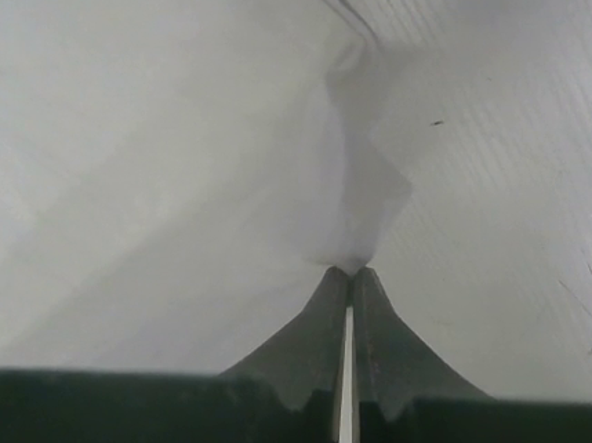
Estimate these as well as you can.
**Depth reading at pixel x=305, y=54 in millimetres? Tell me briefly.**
From where the picture was taken, pixel x=305, y=54 is about 220 millimeters away.

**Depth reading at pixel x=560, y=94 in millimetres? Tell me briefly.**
From where the picture was taken, pixel x=560, y=94 is about 196 millimeters away.

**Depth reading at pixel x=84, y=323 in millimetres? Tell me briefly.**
From where the picture was taken, pixel x=84, y=323 is about 370 millimeters away.

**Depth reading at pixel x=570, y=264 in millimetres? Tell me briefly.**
From where the picture was taken, pixel x=570, y=264 is about 233 millimeters away.

